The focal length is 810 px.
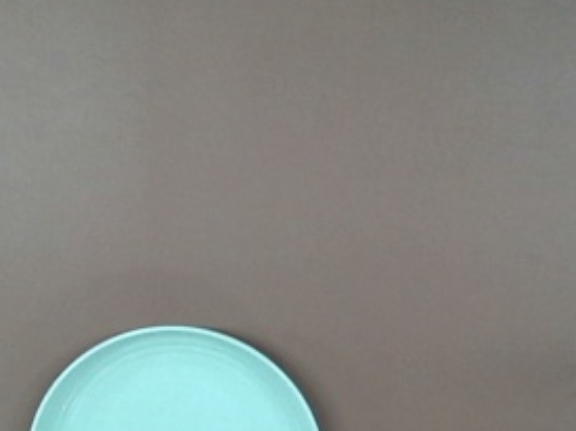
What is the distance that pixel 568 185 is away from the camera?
54.0 cm

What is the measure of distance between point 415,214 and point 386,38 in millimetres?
115

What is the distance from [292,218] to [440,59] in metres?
0.140

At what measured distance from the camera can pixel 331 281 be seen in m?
0.541

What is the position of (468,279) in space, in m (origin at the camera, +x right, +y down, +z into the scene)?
(0.119, 0.043, 0.541)

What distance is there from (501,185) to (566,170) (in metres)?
0.043

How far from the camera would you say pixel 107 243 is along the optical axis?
0.542 meters

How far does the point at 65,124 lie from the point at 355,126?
19.1 cm

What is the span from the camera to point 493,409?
0.542 meters

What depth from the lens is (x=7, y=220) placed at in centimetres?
54.2

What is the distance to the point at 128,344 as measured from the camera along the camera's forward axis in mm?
528

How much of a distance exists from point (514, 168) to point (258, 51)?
18.3 cm

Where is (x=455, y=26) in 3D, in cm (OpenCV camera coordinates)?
(10.7, -12.1, 53.9)

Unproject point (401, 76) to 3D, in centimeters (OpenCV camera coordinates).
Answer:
(7.3, -8.9, 54.0)

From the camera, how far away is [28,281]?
54.3 cm

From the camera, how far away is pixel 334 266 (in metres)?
0.541

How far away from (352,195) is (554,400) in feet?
0.632

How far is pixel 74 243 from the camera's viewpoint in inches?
21.34
